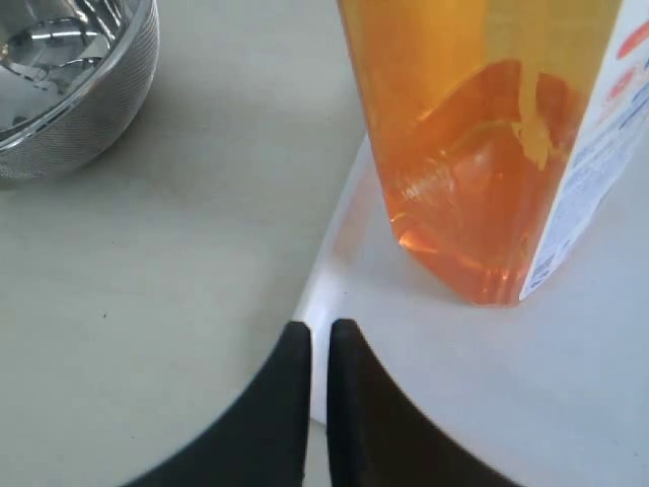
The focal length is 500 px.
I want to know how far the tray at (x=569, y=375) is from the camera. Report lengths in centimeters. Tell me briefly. In camera coordinates, the tray at (x=569, y=375) has a depth of 22.7 centimeters.
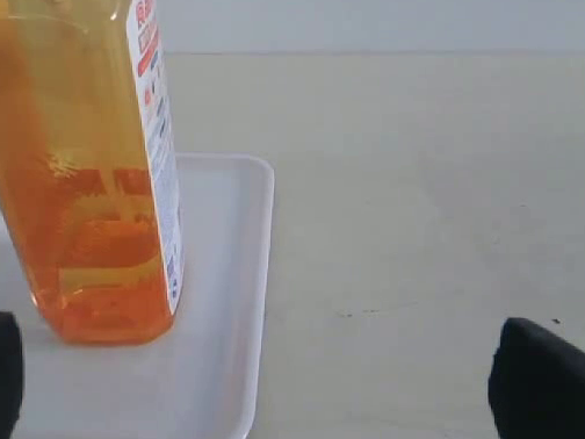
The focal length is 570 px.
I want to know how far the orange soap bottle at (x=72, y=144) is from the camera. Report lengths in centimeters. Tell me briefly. In camera coordinates, the orange soap bottle at (x=72, y=144) has a depth of 24.4 centimeters.
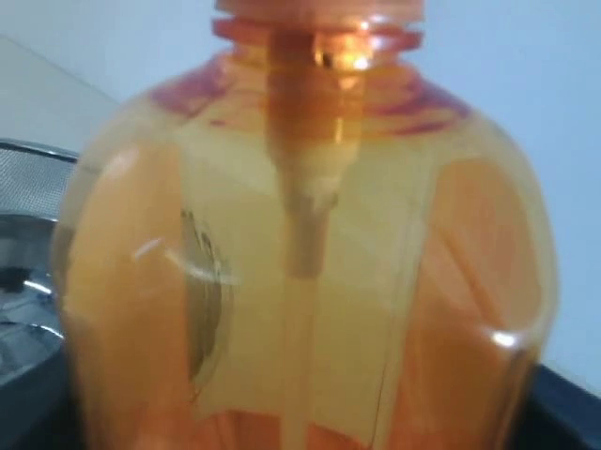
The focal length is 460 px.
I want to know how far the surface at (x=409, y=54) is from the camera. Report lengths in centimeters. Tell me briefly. In camera coordinates, the surface at (x=409, y=54) has a depth of 42.9 centimeters.
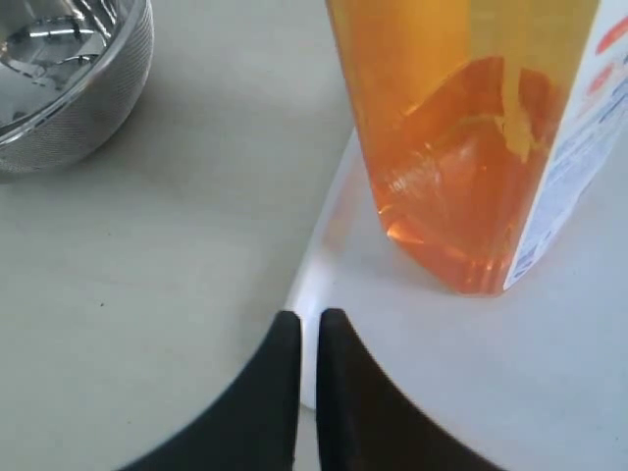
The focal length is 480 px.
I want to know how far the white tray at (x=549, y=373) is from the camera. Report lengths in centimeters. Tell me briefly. In camera coordinates, the white tray at (x=549, y=373) has a depth of 22.4 centimeters.
